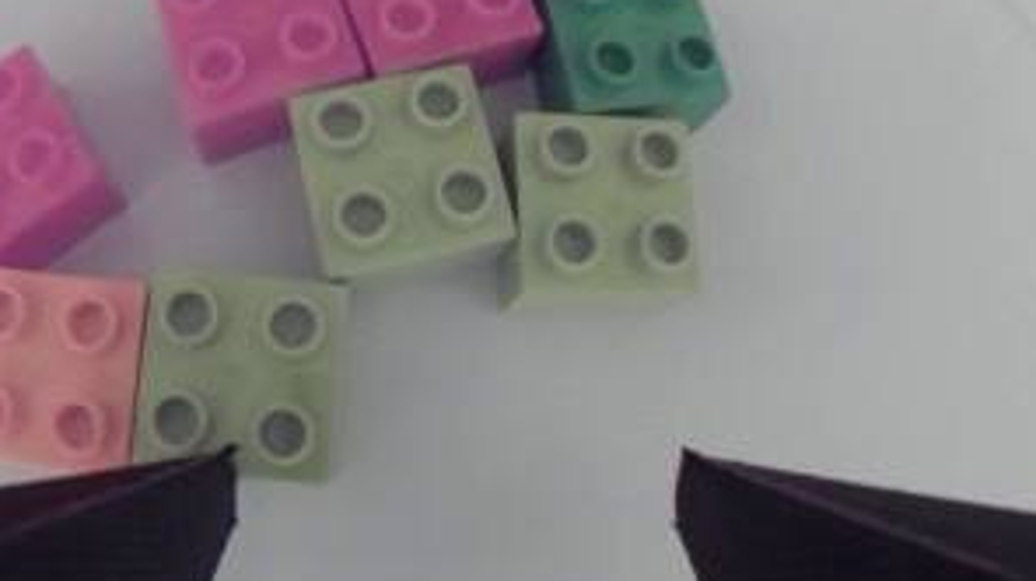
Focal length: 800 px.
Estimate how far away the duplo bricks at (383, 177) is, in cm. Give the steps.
Actual span ≈ 3.1 cm
Edges: (304, 194), (493, 156)
Span in the image = √((493 − 304)² + (194 − 156)²) = 193 px
Depth = focal length × actual span ÷ span in the image = 800 × 3.1 ÷ 193 = 12.8 cm
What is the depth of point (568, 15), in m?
0.137
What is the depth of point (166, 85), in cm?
14.4
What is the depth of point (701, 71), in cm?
13.7
